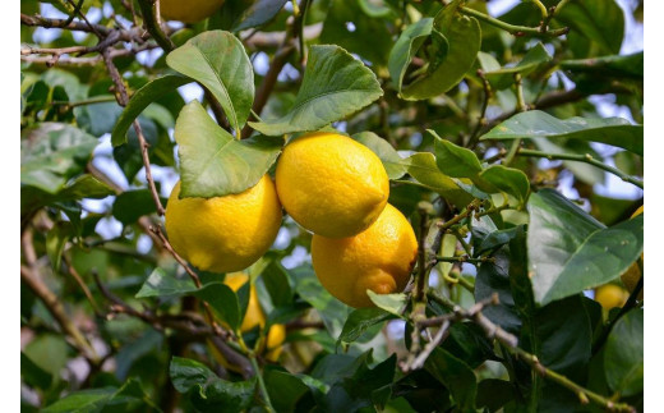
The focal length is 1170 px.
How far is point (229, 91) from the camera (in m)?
0.73
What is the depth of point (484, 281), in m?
0.73
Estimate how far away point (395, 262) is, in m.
0.73
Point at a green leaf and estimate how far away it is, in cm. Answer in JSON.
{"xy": [571, 129], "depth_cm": 66.2}
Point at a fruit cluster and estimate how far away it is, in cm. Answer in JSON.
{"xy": [314, 203], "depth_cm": 67.7}
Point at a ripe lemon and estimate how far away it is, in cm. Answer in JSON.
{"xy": [224, 226], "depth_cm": 68.3}
